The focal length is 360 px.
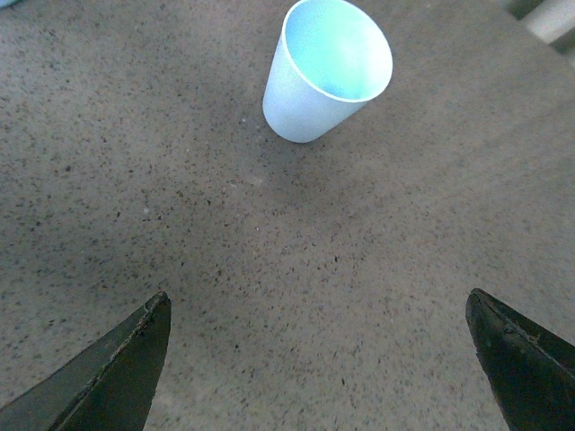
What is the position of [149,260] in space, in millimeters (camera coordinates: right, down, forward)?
(-89, 26, 229)

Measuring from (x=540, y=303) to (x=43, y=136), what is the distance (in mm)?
440

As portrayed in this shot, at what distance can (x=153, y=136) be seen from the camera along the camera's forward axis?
0.250 meters

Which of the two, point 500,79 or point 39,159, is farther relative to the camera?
point 500,79

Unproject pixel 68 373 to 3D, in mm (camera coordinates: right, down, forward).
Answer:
(-41, 29, 67)

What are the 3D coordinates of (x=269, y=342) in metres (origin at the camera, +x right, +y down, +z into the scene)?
(-0.013, 0.084, 0.243)

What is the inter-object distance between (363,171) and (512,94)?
25.1cm

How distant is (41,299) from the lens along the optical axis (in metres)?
0.203

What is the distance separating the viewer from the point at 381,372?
0.874 ft

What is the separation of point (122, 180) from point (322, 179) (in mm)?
149

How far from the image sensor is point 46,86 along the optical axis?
0.764 ft

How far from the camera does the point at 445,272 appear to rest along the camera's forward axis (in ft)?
1.026

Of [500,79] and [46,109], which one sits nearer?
[46,109]

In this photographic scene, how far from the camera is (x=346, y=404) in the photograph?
25.1cm

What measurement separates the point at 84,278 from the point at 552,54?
60.0 cm

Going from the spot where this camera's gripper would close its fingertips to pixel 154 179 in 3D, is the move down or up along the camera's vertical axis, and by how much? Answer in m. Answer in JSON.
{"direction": "up", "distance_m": 0.050}

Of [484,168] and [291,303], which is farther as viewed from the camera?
[484,168]

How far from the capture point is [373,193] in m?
0.306

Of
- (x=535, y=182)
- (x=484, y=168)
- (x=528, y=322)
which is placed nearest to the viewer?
(x=528, y=322)

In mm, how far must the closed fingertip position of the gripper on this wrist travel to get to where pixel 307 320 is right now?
164

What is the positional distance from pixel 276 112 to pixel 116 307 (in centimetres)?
16.9

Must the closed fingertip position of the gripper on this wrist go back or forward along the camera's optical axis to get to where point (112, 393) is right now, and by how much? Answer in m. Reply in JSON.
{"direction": "back", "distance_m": 0.030}

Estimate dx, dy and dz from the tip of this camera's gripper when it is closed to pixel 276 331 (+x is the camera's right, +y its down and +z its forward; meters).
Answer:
(-0.016, 0.055, 0.146)

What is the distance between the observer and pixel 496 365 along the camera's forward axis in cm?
8.7

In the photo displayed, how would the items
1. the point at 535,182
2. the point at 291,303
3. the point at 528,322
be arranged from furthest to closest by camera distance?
the point at 535,182
the point at 291,303
the point at 528,322

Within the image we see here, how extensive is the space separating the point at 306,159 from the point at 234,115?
0.067 metres

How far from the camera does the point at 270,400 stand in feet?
0.766
